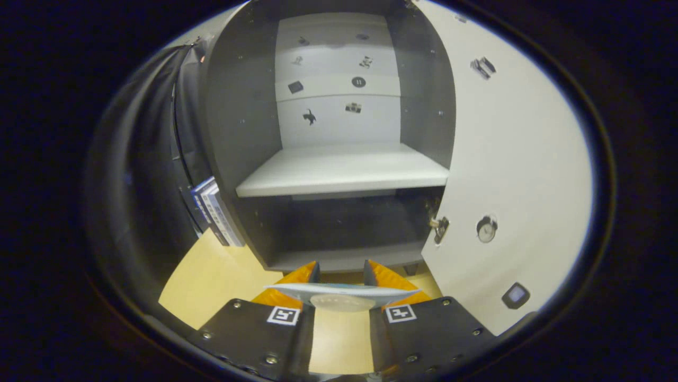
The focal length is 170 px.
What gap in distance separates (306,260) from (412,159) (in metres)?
0.313

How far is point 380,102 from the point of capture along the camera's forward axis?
0.392 meters

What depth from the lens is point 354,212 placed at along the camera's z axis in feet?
1.525

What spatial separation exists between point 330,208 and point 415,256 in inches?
10.75

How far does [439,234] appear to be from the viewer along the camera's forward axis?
26.2cm

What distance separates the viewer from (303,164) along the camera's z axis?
1.008 ft

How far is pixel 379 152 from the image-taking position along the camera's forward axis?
357 millimetres

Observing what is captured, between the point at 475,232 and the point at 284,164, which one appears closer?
the point at 475,232

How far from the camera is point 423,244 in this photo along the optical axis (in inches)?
13.42

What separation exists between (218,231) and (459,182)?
661mm

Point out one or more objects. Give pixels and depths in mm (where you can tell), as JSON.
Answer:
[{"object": "door", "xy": [509, 175]}, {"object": "open cabinet", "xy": [344, 175], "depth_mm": 254}]

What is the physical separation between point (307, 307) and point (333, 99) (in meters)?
0.477

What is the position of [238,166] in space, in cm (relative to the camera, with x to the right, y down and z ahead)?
(-16.6, -5.7, 23.5)

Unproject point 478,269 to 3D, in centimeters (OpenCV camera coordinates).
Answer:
(17.7, 10.7, 15.6)

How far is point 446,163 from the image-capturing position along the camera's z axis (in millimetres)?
253

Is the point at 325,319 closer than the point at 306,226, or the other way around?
the point at 325,319

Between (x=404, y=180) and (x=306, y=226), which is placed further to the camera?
(x=306, y=226)

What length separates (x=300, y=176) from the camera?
0.258m
